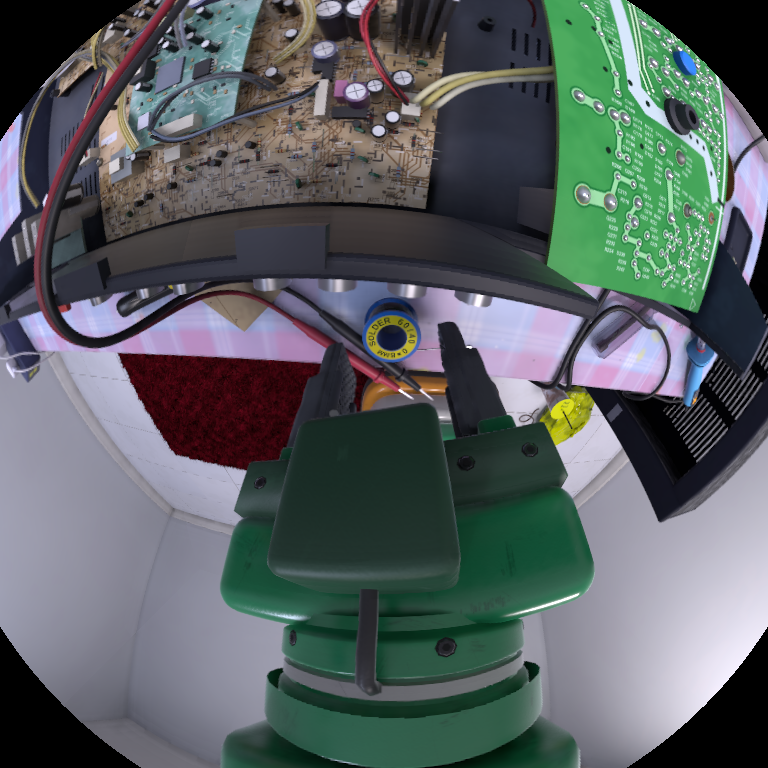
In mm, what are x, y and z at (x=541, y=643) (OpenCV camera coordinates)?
(1391, 2291, 1335)

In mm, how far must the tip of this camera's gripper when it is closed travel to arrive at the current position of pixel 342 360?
31

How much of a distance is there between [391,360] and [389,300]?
0.127 feet

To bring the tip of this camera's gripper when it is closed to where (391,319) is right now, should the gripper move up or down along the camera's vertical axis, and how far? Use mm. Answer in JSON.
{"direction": "up", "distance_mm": 19}

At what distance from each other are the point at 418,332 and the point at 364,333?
0.107 feet

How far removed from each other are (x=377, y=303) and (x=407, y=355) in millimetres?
39

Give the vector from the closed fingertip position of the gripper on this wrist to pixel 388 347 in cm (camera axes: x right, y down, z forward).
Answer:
(-0.3, -0.5, 1.6)

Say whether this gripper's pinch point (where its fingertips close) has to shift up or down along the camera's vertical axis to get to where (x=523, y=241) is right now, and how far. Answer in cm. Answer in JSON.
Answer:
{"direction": "up", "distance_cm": 3.8}

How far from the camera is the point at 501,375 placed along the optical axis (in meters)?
0.210

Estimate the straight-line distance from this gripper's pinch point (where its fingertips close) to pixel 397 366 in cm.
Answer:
4.1

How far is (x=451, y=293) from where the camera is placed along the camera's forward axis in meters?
0.167

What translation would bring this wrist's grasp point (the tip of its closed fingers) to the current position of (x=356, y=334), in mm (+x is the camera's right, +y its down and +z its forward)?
(-24, -15, 24)

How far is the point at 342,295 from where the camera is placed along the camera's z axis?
0.170 m

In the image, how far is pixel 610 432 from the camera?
1.157 m

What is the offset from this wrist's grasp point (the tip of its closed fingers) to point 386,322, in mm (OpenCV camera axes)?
(-4, -18, 1)

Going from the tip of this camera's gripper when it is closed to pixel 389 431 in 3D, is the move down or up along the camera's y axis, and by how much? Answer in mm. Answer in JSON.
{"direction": "down", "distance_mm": 27}

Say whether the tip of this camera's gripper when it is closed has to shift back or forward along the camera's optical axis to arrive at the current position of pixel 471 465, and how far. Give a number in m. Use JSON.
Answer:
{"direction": "back", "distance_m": 0.092}

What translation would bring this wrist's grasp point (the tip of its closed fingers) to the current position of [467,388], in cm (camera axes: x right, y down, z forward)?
(2.6, 2.0, -5.6)

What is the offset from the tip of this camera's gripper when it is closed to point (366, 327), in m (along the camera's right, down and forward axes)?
(-0.016, -0.015, 0.003)

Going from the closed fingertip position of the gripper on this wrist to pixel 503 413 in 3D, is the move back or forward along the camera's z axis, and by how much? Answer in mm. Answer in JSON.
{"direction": "back", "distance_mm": 70}
